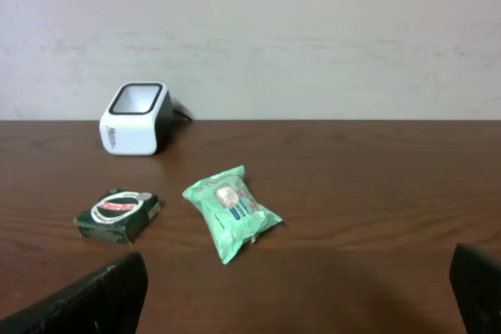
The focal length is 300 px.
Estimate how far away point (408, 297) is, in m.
0.267
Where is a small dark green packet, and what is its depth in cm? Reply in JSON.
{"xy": [118, 217], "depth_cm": 32.1}
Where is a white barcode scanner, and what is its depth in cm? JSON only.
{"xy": [136, 121], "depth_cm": 46.0}
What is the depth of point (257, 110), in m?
0.602
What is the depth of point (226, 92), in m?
0.581
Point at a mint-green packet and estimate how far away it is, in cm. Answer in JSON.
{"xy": [239, 218], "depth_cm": 31.4}
